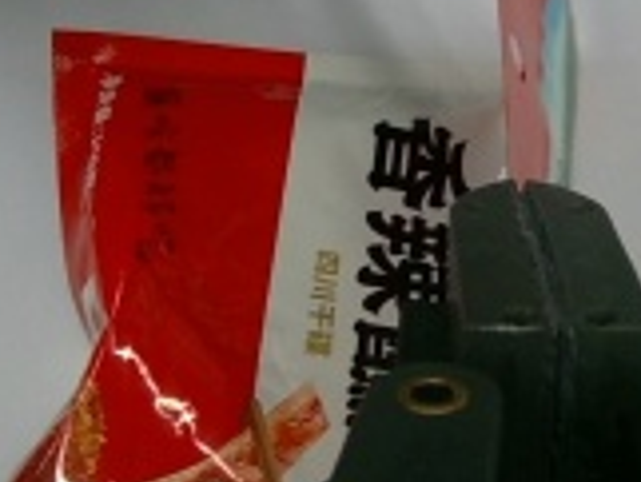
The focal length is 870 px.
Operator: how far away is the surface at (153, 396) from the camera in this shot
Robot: 19 cm
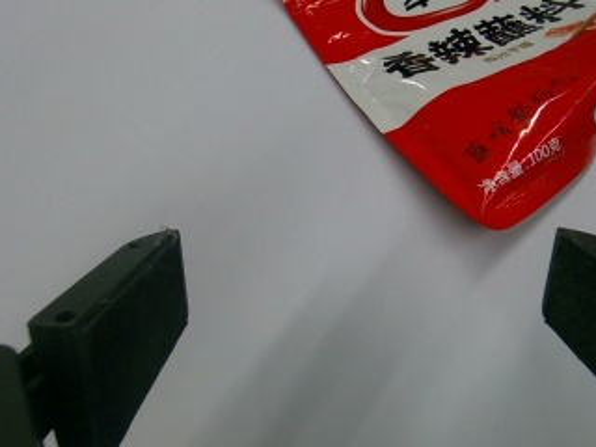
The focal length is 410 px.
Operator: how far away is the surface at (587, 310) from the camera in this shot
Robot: 8 cm
